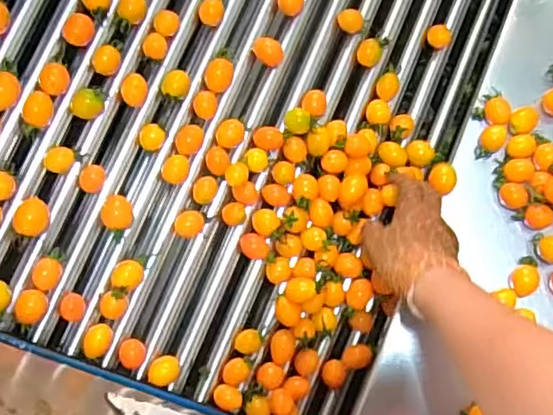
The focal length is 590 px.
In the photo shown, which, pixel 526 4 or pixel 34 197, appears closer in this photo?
pixel 34 197

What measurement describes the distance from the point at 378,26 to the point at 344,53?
0.156 feet

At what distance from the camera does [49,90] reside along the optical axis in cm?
50.0

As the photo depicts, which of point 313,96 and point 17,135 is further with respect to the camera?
point 313,96

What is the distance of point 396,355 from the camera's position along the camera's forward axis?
549 millimetres

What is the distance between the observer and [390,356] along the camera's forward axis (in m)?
0.550

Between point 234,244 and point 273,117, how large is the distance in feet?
0.436

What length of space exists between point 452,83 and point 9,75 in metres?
0.440

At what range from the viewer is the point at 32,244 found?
0.505m

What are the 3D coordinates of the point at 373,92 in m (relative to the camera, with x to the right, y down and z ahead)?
(0.098, -0.118, 0.599)

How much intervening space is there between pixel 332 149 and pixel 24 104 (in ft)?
0.912

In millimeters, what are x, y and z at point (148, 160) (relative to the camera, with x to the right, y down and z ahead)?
(-116, -42, 535)

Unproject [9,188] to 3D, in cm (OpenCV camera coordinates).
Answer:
(-22.5, -1.6, 49.4)

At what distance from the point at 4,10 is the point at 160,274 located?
262 millimetres

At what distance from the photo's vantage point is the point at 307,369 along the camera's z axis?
1.879 feet

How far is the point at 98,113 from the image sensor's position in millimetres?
519

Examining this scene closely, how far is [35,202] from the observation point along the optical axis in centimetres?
49.1

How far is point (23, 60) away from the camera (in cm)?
49.5

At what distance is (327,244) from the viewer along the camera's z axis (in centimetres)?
56.4

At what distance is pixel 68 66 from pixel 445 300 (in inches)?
14.34

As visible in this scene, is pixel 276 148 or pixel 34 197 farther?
pixel 276 148
